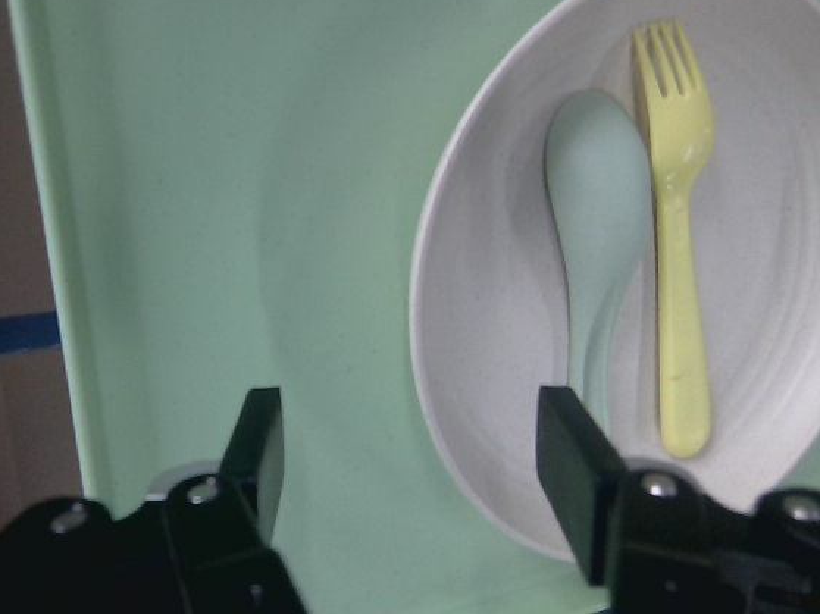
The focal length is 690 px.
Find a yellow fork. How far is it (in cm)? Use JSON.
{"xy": [675, 110], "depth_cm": 21.6}
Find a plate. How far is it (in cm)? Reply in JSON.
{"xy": [488, 312], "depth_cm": 22.3}
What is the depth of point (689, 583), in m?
0.079
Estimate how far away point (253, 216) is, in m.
0.196
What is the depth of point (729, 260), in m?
0.265
